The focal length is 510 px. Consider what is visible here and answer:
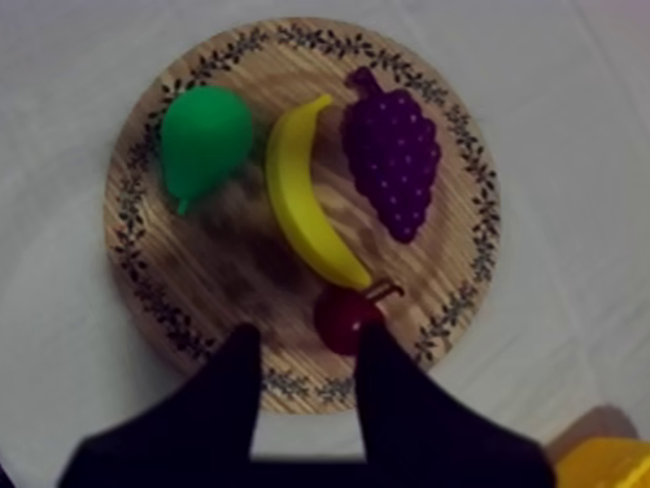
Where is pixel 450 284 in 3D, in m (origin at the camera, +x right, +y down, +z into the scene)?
(0.098, 0.032, 0.386)

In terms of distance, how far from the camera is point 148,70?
35.4cm

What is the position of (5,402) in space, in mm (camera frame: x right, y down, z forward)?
(-247, 123, 320)

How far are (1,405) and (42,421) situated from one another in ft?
0.12

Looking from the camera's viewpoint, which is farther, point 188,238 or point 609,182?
point 609,182

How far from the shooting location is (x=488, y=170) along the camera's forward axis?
39.4cm

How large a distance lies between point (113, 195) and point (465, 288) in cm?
27.5

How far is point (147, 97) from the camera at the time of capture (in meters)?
0.35

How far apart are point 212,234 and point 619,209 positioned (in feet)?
1.25

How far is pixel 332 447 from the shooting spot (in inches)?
14.60

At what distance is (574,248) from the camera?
0.42 m

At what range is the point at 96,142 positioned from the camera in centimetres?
34.5

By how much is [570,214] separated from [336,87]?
0.24 m

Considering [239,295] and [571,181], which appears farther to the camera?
[571,181]

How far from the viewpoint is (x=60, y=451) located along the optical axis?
0.33 m

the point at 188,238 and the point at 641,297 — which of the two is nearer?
the point at 188,238

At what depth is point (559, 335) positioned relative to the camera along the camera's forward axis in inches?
16.38
